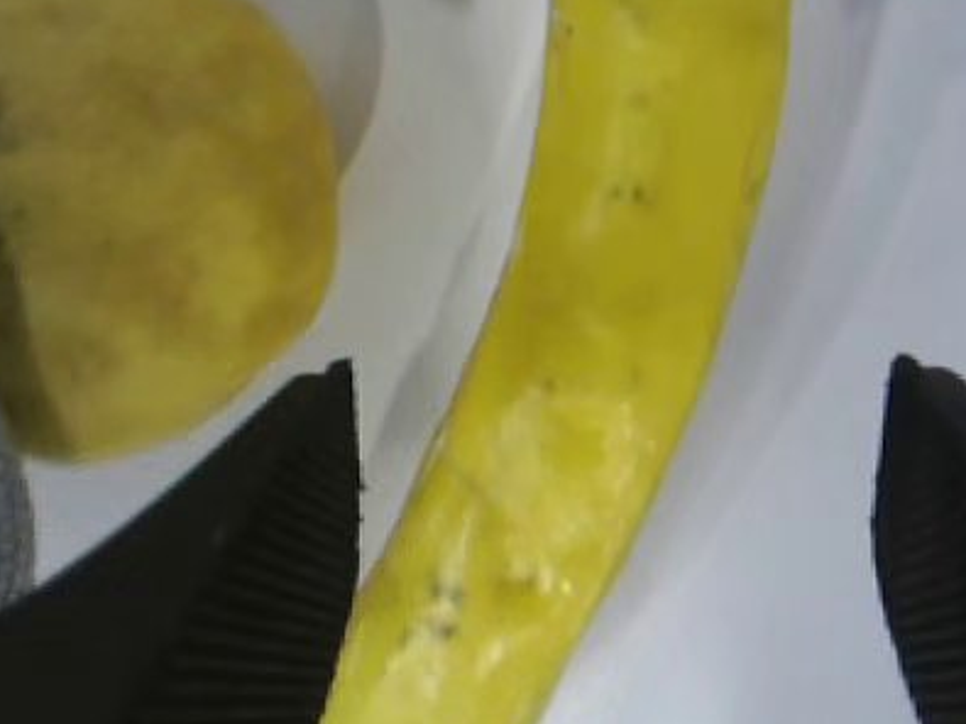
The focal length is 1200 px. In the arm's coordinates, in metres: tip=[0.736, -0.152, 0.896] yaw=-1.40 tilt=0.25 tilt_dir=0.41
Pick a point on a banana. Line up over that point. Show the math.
Banana: pixel (605, 196)
Going straight down, the gripper lands at: (626, 320)
Offset right in the image ≈ -0.002 m
Offset up in the image ≈ 0.017 m
Image right, in the arm's axes = (cos(yaw), sin(yaw)) = (cos(-1.40), sin(-1.40)) = (0.170, -0.985)
Image up, in the arm's axes = (-sin(yaw), cos(yaw)) = (0.985, 0.170)
Move = offset right × image right + offset up × image up = -0.002 × (0.170, -0.985) + 0.017 × (0.985, 0.170) = (0.016, 0.005) m
Goal = tip + move = (0.736, -0.152) + (0.016, 0.005) = (0.752, -0.147) m
Distance to move = √(0.016² + 0.005²) = 0.017 m
Lined up already (within 0.02 m)? 0.017 < 0.02, so yes
